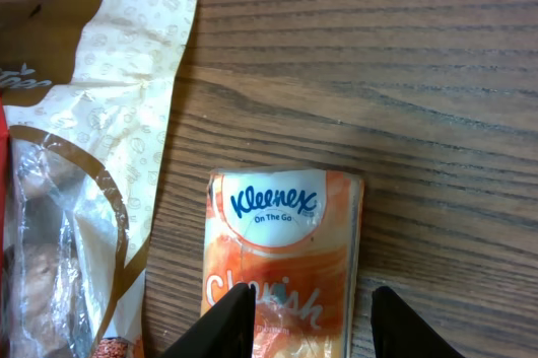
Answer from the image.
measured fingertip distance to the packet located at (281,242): 2.2 cm
